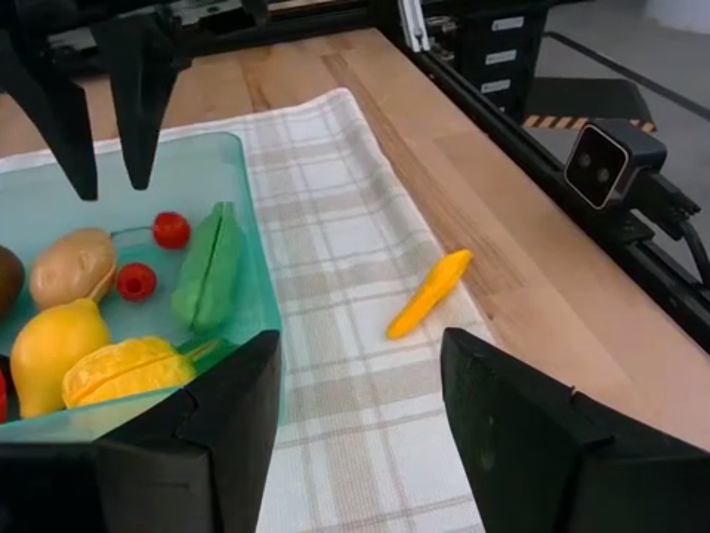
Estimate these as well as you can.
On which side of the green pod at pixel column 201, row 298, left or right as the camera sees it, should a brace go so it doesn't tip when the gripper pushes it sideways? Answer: Left
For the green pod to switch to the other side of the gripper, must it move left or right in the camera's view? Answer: Right
